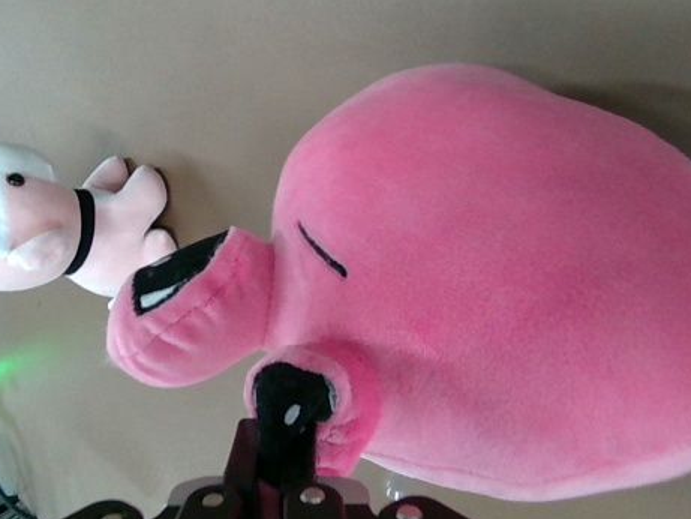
<question>Tell me whether the toy at (x=535, y=282) is closer to the camera than the point at (x=448, y=491). Yes or no?</question>
<answer>Yes.</answer>
<question>Tell me whether the point at (x=117, y=135) is closer to the camera than the point at (x=504, y=42). Yes or no?</question>
<answer>No.</answer>
<question>Tell me whether the point at (x=318, y=6) is closer to the camera than the point at (x=463, y=417). Yes or no?</question>
<answer>No.</answer>
<question>Tell me whether the point at (x=119, y=107) is closer to the camera than the point at (x=466, y=380). Yes or no?</question>
<answer>No.</answer>
<question>How far are the point at (x=448, y=491) and the toy at (x=535, y=282) from each other?</question>
<answer>~27.0 centimeters</answer>
